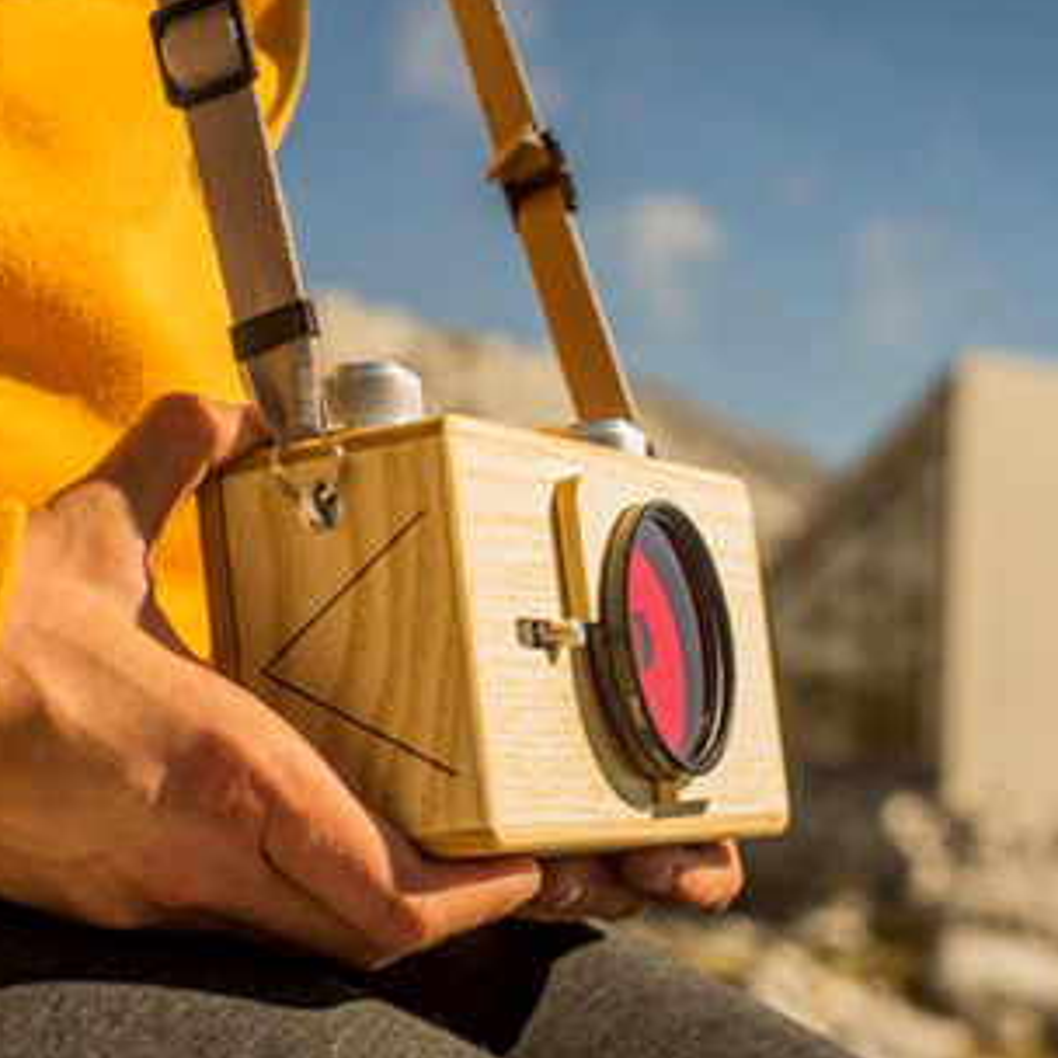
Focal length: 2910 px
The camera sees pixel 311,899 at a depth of 617 mm.
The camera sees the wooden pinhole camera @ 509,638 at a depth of 639 mm.
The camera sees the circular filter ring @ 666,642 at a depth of 702 mm.
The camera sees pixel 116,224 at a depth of 682 mm.
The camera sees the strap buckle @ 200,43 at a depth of 655 mm.
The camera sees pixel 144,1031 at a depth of 593 mm.
